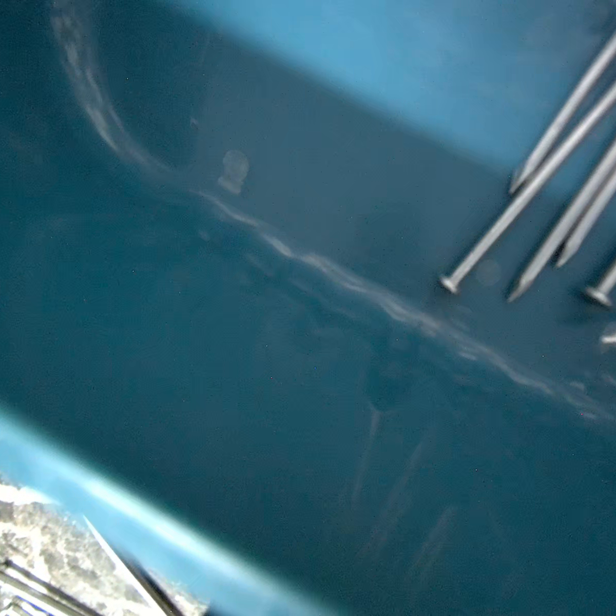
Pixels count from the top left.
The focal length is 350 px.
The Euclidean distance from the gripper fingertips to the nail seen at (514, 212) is 84 millimeters.
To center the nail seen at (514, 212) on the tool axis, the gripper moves 39 millimeters to the right and 73 millimeters up.
